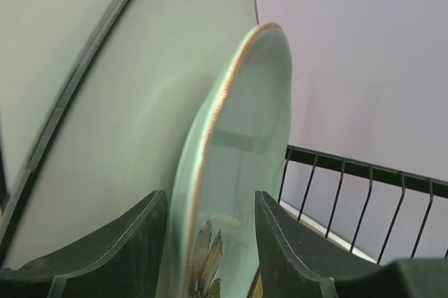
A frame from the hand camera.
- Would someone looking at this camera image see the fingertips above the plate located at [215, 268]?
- Yes.
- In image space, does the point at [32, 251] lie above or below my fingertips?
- In the photo, the point at [32, 251] is below the fingertips.
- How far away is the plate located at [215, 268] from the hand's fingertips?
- The gap from the gripper tips to the plate located at [215, 268] is around 2.9 inches.
